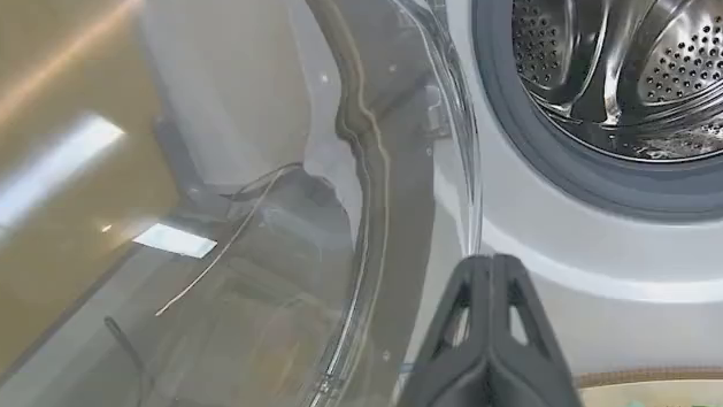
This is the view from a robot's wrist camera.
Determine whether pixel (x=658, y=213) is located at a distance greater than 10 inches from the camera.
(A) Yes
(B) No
A

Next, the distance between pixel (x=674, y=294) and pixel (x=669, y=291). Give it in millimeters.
5 millimeters

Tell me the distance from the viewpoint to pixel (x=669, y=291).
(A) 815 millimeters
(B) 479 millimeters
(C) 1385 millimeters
B

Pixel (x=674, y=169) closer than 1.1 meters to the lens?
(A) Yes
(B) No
A

